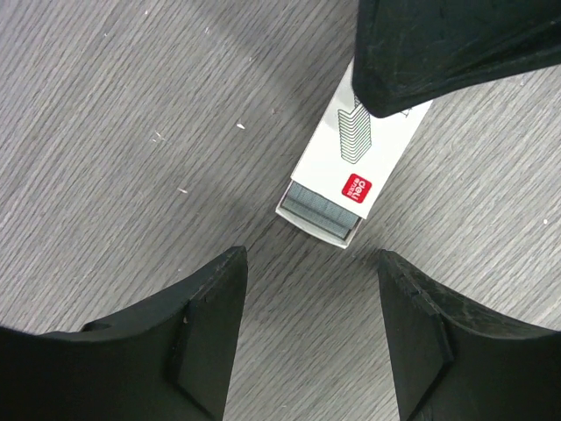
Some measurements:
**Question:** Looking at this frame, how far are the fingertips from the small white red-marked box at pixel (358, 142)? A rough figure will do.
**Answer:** 5 cm, roughly.

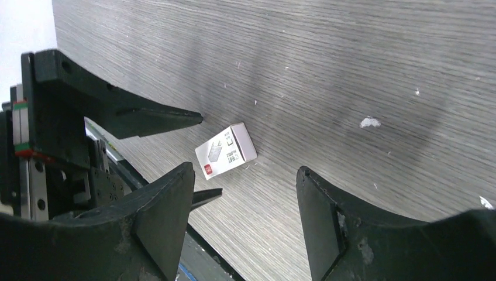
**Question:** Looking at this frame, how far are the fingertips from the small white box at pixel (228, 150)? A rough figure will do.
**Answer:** 5 cm, roughly.

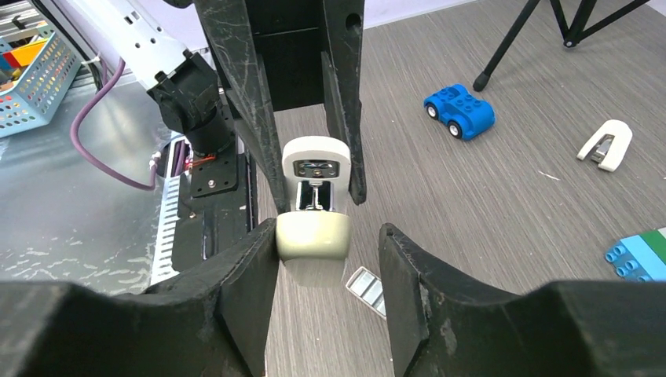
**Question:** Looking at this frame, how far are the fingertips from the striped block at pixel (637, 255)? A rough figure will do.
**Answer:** 34 cm, roughly.

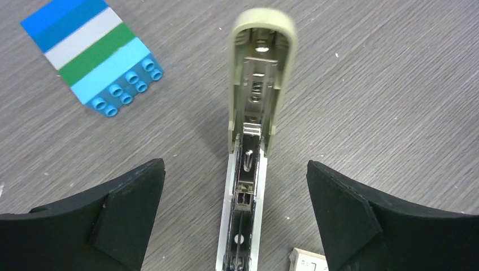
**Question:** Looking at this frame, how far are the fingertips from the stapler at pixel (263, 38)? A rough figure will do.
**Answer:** 8 cm, roughly.

